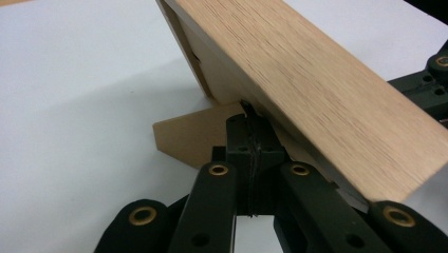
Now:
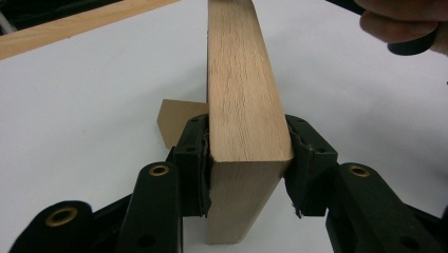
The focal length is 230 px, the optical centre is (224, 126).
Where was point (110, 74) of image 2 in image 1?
[157, 33]
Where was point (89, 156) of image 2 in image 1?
[139, 120]
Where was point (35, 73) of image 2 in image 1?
[74, 20]
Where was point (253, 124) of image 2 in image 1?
moved
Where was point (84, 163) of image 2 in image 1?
[134, 128]
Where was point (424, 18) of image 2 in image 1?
out of view
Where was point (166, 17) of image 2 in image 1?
out of view
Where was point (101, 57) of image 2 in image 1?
[146, 13]
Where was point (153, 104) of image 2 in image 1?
hidden
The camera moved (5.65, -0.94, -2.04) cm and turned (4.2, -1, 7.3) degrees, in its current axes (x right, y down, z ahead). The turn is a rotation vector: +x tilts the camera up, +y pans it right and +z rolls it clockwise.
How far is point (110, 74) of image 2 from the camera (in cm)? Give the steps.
In image 1: (157, 33)
Lens distortion: small
Corrected for the turn = (157, 33) rotated by (-4.2, 1, -7.3) degrees = (153, 61)
Parallax in x = 153 - 110 = 43 px
Pixels from centre = 153 - 224 = -71 px
Depth = (focal length * move right - pixels from centre * move ahead) / parallax = (230 * 5.65 - (-71) * (-2.04)) / 43 = (1299.5 - 144.84) / 43 = 1154.66 / 43 = 26.9 cm
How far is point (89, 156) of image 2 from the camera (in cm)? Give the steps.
In image 1: (139, 120)
Lens distortion: small
Corrected for the turn = (139, 120) rotated by (-4.2, 1, -7.3) degrees = (144, 147)
Parallax in x = 144 - 89 = 55 px
Pixels from centre = 144 - 224 = -80 px
Depth = (focal length * move right - pixels from centre * move ahead) / parallax = (230 * 5.65 - (-80) * (-2.04)) / 55 = (1299.5 - 163.2) / 55 = 1136.3 / 55 = 20.7 cm
